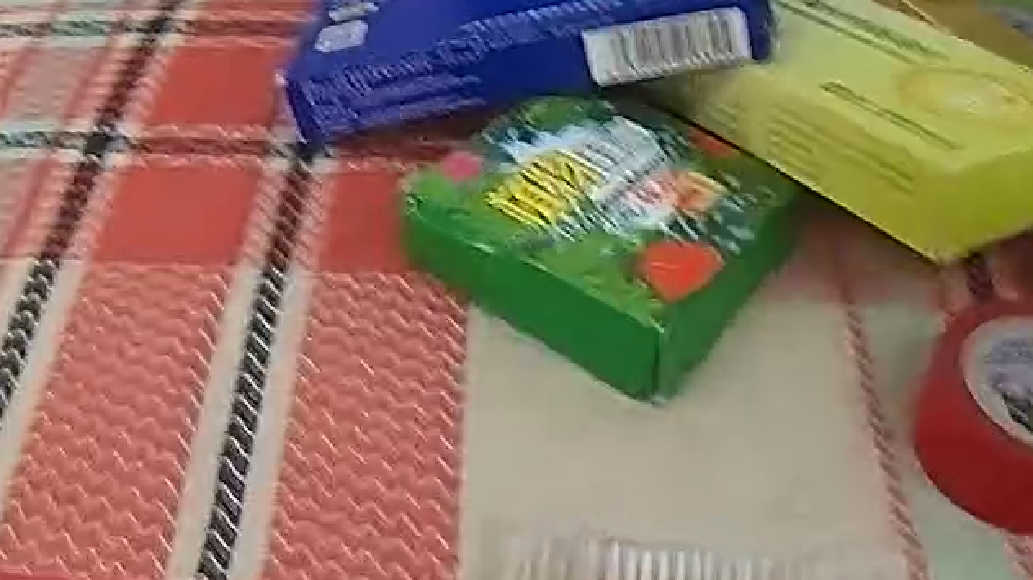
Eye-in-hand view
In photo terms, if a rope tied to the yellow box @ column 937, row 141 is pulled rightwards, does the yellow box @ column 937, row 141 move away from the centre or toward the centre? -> away from the centre
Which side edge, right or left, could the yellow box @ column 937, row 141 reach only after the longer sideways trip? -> left
